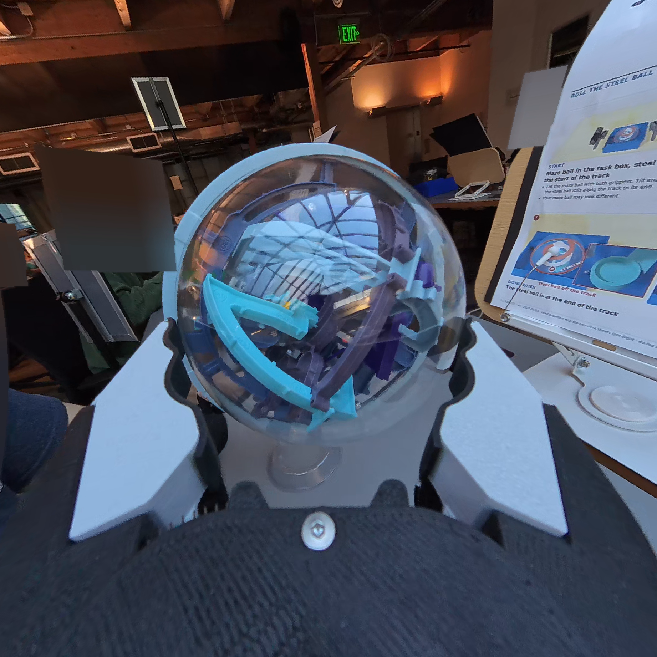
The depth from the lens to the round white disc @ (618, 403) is 38 centimeters.
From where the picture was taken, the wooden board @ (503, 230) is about 39 centimeters away.
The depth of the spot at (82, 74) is 360 centimeters.
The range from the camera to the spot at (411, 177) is 325 centimeters.
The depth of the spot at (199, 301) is 12 centimeters.
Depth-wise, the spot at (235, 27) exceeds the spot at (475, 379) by 396 centimeters.
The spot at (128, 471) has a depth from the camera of 6 centimeters.
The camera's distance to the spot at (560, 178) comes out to 33 centimeters.
